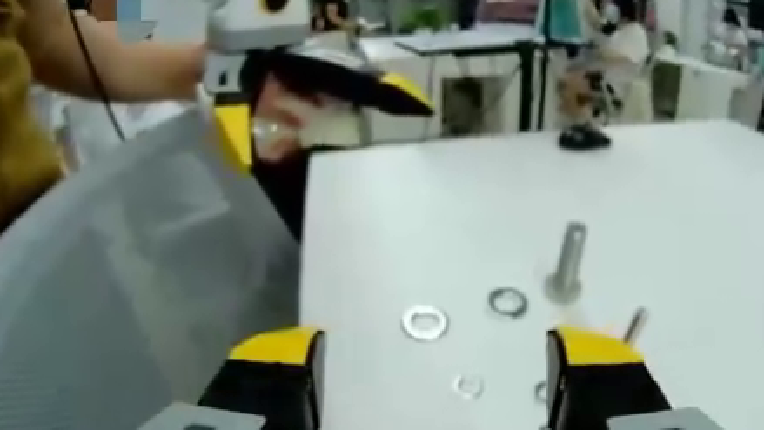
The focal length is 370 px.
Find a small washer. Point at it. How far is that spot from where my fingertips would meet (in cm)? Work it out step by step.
Where the fingertips would meet: at (431, 338), depth ≈ 12.5 cm
Small washer: at (425, 324), depth ≈ 26.2 cm
Ahead = object depth - fingertip depth = 26.2 - 12.5 = 13.7 cm
Right of the fingertips ≈ 0.0 cm
Down from the fingertips ≈ 5.5 cm
Straight-line distance = √(ahead² + right² + down²) = √(13.7² + 0.0² + 5.5²) = 14.8 cm
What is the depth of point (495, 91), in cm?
215.4
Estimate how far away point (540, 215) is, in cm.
40.5
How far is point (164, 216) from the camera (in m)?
0.264
